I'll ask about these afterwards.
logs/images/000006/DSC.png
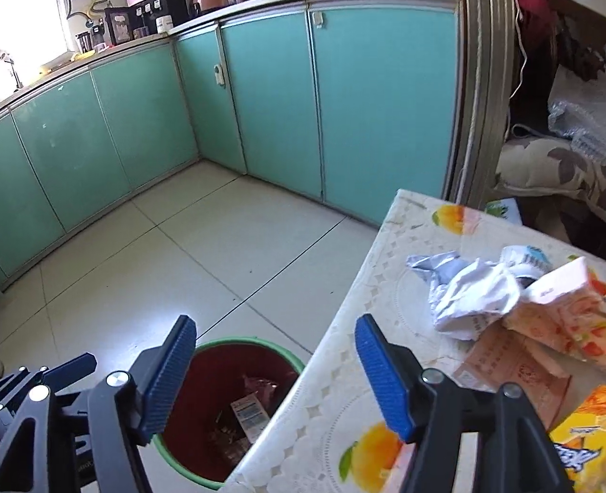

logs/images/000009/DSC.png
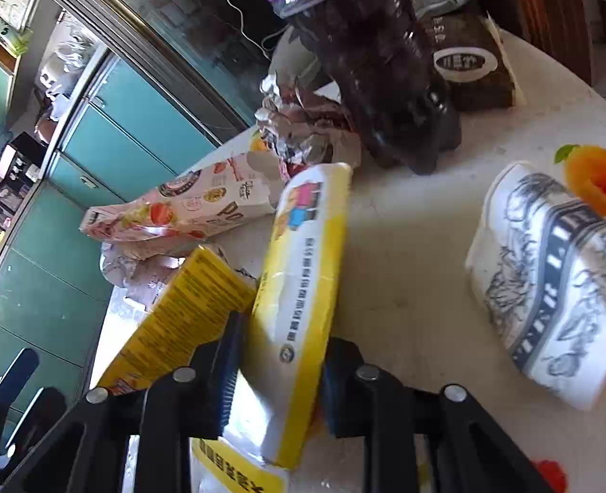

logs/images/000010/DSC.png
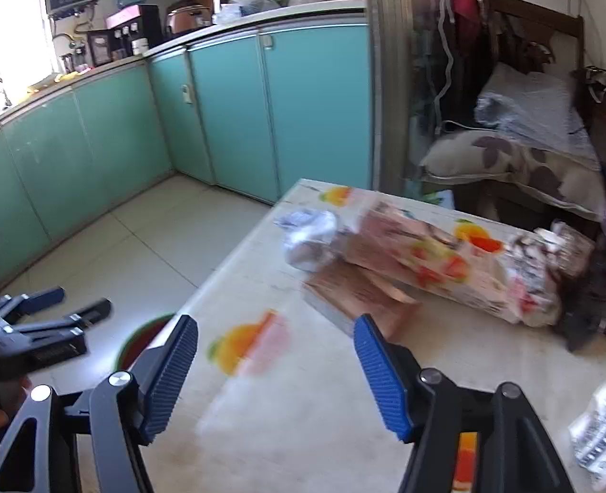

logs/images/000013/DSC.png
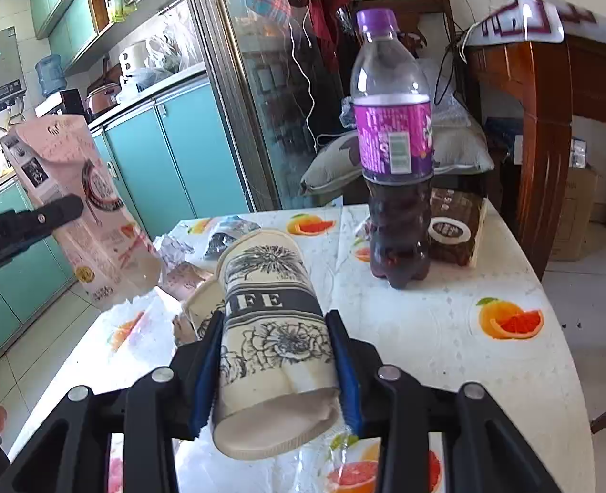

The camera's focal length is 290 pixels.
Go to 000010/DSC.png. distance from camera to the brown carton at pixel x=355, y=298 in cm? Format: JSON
{"value_cm": 23.1}

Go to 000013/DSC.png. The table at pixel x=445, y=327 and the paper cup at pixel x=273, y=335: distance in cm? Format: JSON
{"value_cm": 20.0}

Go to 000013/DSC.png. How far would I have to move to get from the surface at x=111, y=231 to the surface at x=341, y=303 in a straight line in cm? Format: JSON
{"value_cm": 21.3}

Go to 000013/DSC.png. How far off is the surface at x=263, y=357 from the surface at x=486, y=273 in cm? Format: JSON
{"value_cm": 27.5}

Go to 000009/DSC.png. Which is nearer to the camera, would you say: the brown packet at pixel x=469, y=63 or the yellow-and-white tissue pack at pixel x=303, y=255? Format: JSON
{"value": "yellow-and-white tissue pack"}

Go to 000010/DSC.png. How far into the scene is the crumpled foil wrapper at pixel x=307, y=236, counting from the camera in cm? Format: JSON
{"value_cm": 24.3}

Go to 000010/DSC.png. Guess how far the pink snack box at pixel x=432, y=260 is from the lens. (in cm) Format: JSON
{"value_cm": 19.9}

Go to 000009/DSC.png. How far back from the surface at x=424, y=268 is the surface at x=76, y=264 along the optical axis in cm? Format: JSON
{"value_cm": 111.8}

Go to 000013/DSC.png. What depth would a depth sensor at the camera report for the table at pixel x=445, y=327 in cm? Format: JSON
{"value_cm": 23.2}

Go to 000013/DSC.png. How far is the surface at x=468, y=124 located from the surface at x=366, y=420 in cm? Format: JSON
{"value_cm": 68.6}

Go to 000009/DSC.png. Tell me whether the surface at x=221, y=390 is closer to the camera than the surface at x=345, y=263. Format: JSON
{"value": true}

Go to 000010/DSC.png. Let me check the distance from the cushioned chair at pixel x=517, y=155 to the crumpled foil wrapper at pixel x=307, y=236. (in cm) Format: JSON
{"value_cm": 54.9}

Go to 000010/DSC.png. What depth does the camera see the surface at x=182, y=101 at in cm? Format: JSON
{"value_cm": 113.6}

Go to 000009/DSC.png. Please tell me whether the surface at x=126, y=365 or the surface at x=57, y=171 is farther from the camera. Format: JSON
{"value": "surface at x=57, y=171"}

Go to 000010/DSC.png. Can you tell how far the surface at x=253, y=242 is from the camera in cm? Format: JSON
{"value_cm": 32.4}

